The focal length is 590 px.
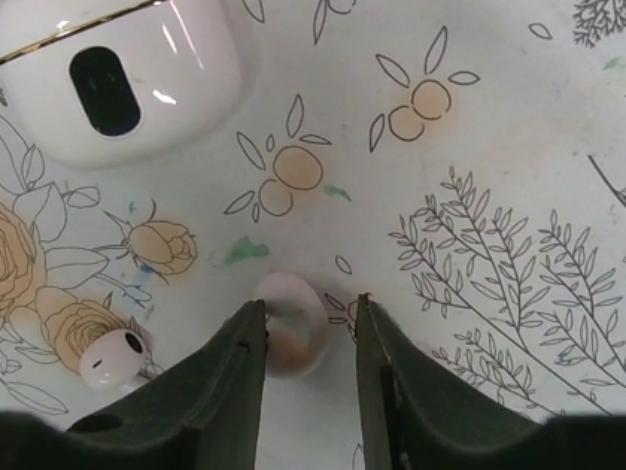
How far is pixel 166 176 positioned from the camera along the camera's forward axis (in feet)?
0.507

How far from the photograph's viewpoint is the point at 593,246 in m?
0.147

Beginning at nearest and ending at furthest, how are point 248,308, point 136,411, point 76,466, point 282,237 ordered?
point 76,466, point 136,411, point 248,308, point 282,237

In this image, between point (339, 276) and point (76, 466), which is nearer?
point (76, 466)

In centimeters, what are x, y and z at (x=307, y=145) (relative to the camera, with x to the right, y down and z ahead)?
(-0.1, -2.2, 14.7)

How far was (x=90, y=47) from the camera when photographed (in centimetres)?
12.2

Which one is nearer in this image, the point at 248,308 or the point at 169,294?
the point at 248,308

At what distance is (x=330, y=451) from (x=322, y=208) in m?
0.076

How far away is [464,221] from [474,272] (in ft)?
0.047

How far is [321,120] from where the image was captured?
14.5 cm

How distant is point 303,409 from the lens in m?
0.173

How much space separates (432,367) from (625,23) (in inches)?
3.59

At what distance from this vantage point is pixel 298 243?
0.156 metres

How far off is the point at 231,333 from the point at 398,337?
33 mm

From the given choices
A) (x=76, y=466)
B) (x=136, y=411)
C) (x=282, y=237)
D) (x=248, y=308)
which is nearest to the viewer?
(x=76, y=466)

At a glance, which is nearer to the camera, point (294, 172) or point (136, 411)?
point (136, 411)

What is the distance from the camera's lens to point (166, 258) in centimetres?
16.2

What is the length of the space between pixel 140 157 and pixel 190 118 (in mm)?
16

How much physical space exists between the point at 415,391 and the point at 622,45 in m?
0.097

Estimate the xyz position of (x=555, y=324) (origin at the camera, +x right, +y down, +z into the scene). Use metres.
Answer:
(0.064, 0.024, 0.154)

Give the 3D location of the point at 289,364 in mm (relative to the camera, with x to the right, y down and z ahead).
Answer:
(-6, 37, 165)

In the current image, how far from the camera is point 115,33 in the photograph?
121 mm

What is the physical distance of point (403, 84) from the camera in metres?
0.140
